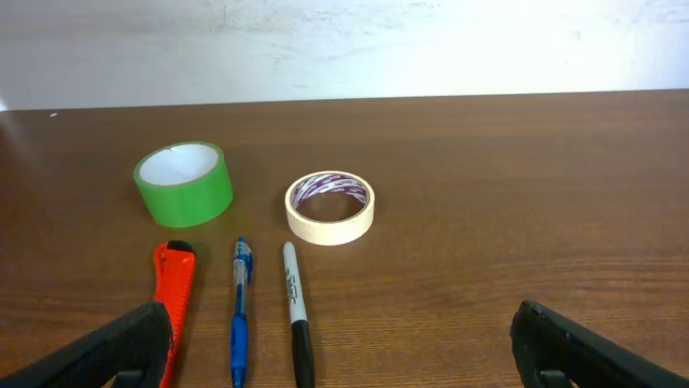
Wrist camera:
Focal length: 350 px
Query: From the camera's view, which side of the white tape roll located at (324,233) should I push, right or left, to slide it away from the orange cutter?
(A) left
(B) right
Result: A
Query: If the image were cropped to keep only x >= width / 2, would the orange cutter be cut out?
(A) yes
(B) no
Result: A
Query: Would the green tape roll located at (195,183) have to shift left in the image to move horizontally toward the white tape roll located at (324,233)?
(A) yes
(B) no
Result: B
